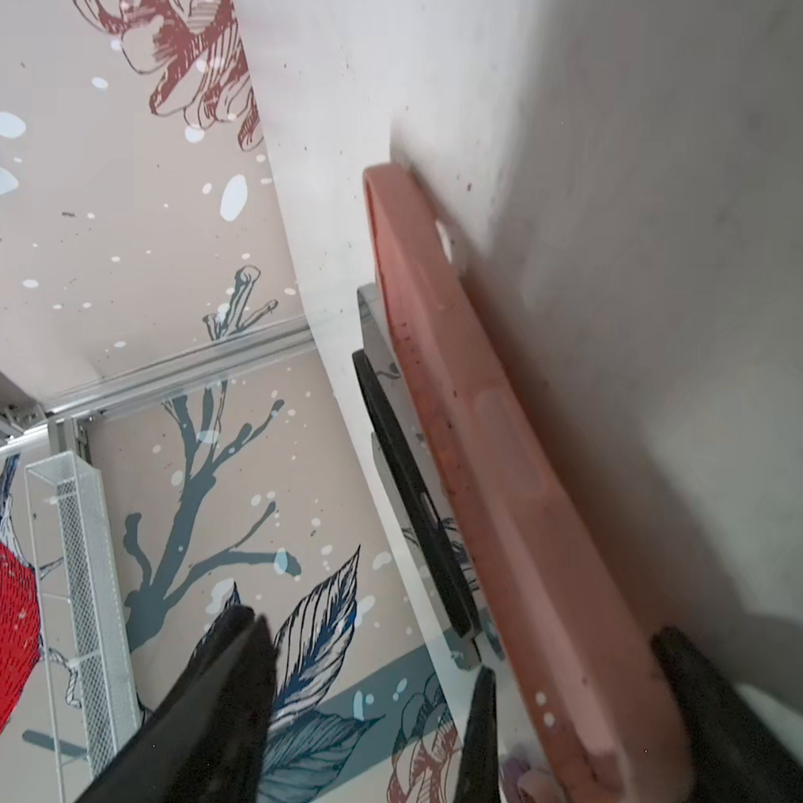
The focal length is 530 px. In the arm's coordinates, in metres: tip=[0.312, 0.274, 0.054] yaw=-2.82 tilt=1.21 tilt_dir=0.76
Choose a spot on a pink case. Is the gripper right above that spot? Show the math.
Pink case: at (607, 723)
Spot straight below the gripper: (634, 565)
Gap right in the picture ≈ 0.019 m, after correcting for the viewing angle (in raw pixels, the point is left of the landing spot)
Gap up in the picture ≈ 0.017 m, after correcting for the viewing angle (in raw pixels, the point is below the landing spot)
Picture right, in the arm's axes = (cos(yaw), sin(yaw)) = (cos(-2.82), sin(-2.82)) = (-0.949, -0.316)
Picture up, in the arm's axes = (-sin(yaw), cos(yaw)) = (0.316, -0.949)
Move = gap right × picture right + gap up × picture up = 0.019 × (-0.949, -0.316) + 0.017 × (0.316, -0.949) = (-0.013, -0.022) m
New position = tip + move = (0.312, 0.274) + (-0.013, -0.022) = (0.299, 0.252) m
Length of the move = √((-0.013)² + (-0.022)²) = 0.026 m
Lined up (within 0.02 m)? 0.026 ≥ 0.02, so no
